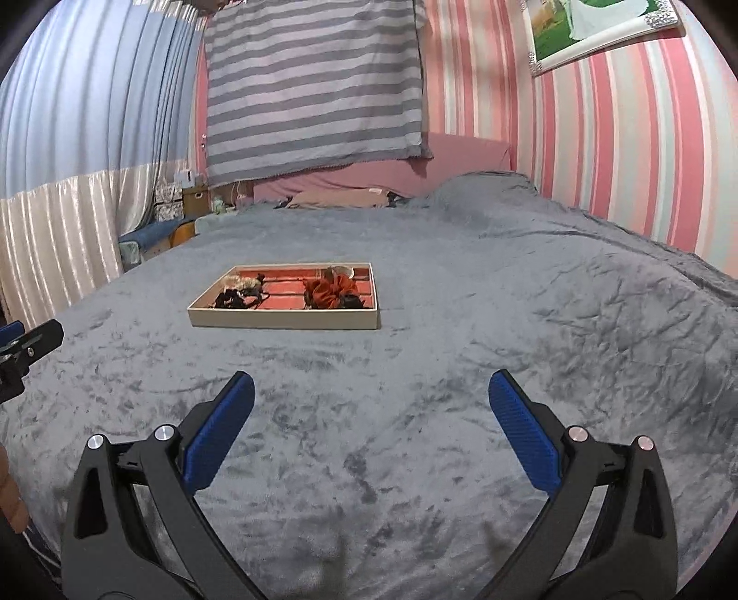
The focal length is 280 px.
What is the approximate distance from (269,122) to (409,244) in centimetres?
166.3

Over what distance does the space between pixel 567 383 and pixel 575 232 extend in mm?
478

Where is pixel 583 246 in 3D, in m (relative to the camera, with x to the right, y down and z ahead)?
(0.498, -0.110, 0.519)

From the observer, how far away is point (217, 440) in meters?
0.07

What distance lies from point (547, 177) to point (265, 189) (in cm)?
199.3

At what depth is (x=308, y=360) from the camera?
0.37 meters

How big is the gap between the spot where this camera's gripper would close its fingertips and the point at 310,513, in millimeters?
158

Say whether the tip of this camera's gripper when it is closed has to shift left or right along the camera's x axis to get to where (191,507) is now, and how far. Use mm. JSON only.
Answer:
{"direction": "left", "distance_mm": 40}

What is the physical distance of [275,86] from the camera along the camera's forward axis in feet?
5.42

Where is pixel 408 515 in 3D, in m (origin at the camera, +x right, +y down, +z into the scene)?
(0.033, 0.182, 0.182)

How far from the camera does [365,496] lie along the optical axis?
200 mm

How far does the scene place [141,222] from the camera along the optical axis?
5.476ft

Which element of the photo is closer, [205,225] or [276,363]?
[276,363]

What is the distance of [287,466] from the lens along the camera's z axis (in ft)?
0.73

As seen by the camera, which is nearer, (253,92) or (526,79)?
(526,79)

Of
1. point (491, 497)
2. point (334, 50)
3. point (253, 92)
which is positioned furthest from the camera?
point (253, 92)

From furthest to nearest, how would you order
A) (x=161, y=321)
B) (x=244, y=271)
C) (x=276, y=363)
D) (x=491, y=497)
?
1. (x=244, y=271)
2. (x=161, y=321)
3. (x=276, y=363)
4. (x=491, y=497)

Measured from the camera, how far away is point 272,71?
1594 millimetres

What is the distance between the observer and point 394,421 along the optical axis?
0.925 ft

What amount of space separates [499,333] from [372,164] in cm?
181.5

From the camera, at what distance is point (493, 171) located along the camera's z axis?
68.01 inches

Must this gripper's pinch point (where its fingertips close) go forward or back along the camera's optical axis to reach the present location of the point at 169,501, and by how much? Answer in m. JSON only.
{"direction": "back", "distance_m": 0.089}

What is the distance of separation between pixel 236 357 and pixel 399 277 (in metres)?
0.41

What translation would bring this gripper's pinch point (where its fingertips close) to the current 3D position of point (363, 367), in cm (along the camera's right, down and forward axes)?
(-0.8, 5.9, 23.4)

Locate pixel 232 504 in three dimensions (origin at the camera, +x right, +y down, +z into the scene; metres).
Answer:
(-0.116, 0.179, 0.173)

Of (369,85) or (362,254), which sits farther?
(369,85)

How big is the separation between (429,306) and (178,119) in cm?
271.2
